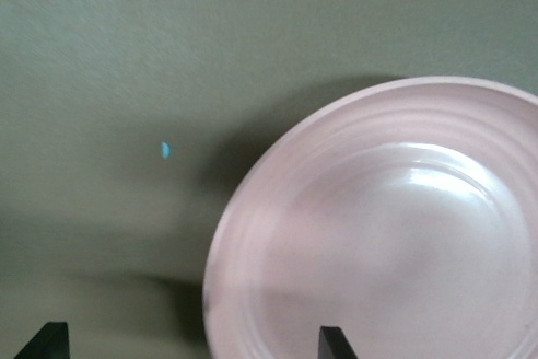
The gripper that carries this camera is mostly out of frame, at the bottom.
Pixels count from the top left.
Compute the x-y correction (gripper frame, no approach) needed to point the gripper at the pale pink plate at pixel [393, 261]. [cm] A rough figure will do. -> 10 cm right and 2 cm up
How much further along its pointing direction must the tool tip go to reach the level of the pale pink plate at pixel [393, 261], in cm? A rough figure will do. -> 5 cm
